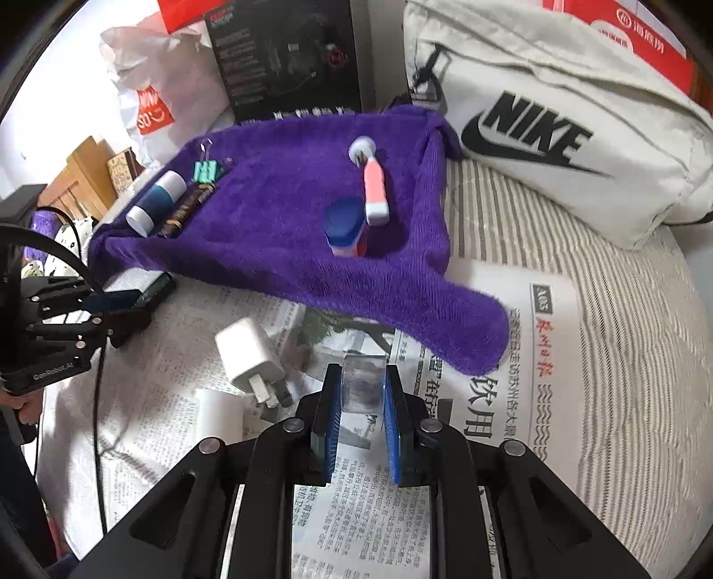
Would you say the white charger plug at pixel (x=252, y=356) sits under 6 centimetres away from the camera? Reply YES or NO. NO
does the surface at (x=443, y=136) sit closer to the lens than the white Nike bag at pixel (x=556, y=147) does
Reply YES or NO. NO
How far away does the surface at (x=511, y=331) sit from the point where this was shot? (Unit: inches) 5.5
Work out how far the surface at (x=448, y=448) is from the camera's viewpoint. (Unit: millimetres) 66
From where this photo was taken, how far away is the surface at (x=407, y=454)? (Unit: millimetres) 67
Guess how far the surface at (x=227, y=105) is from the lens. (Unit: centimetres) 31.7
